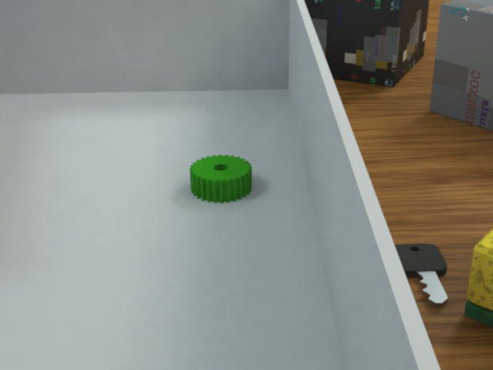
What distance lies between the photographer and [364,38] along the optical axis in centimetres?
49.6

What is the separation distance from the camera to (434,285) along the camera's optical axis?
28.9cm

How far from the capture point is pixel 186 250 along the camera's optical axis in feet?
1.028

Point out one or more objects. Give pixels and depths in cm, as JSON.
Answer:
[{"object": "gear", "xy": [221, 179], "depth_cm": 34.8}]

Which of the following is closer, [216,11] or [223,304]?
[223,304]

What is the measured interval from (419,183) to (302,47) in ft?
0.304

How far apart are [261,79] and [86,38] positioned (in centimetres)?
11.7

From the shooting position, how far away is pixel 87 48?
1.571ft

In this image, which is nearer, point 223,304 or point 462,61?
point 223,304

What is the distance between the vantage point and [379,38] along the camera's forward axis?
492 mm

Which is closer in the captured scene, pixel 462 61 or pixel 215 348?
pixel 215 348

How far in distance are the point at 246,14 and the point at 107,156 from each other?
0.458 ft

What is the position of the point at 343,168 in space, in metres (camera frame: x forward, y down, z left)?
(0.236, -0.005, -0.031)

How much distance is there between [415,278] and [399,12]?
0.237 metres

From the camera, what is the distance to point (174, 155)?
0.401 meters

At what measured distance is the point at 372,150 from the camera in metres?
0.410

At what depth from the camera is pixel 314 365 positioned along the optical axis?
248 millimetres

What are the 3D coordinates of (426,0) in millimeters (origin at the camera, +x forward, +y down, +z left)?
(536, -135, -132)
